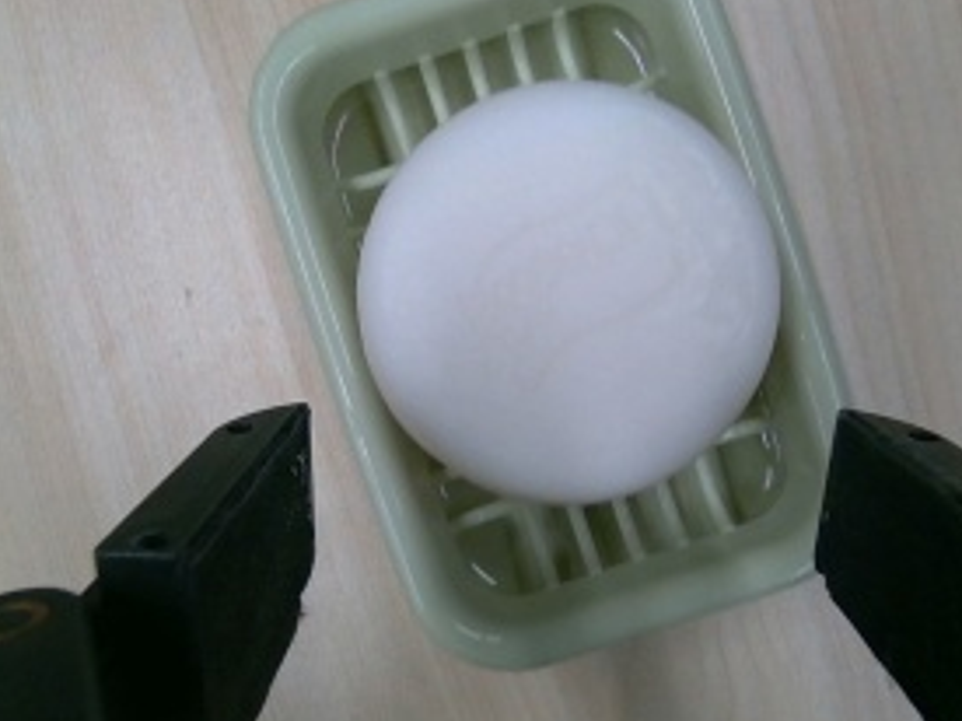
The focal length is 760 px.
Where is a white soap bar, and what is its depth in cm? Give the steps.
Pixel: (571, 295)
Edges: (379, 386), (755, 198)
Size in the image = √((755 - 379)² + (386 - 198)²) = 420 px
Actual size ≈ 6.2 cm
Depth = focal length × actual size / size in the image = 760 × 6.2 / 420 = 11.2 cm
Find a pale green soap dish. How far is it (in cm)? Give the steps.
Pixel: (536, 579)
Edges: (331, 371), (792, 217)
Size in the image = √((792 - 331)² + (371 - 217)²) = 486 px
Actual size ≈ 8.5 cm
Depth = focal length × actual size / size in the image = 760 × 8.5 / 486 = 13.3 cm
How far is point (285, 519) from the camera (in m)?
0.086
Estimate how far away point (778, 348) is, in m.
0.140
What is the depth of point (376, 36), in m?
0.131
